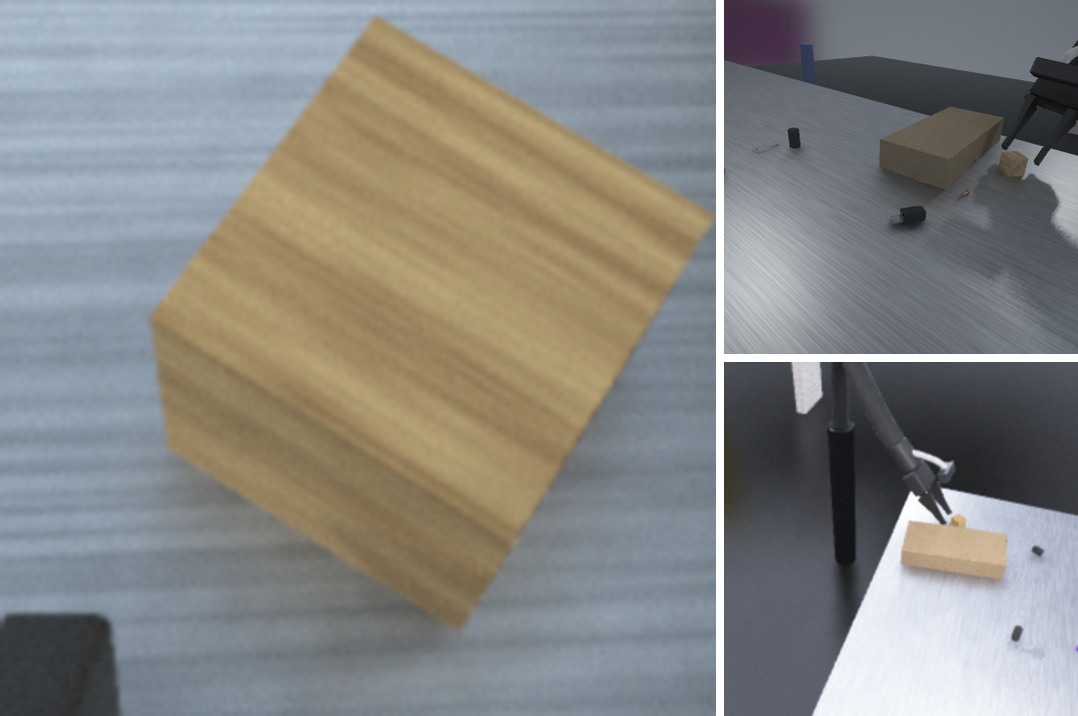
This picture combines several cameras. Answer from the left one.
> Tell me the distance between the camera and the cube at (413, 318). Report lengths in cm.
About 11.3 centimetres
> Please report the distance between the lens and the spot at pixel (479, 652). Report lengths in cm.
About 13.4 centimetres
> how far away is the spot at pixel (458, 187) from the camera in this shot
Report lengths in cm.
About 11.7 centimetres
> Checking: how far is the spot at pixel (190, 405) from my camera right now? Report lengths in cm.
About 12.4 centimetres
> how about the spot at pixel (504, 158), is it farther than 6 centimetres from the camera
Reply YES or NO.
YES
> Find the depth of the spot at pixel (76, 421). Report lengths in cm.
About 13.9 centimetres
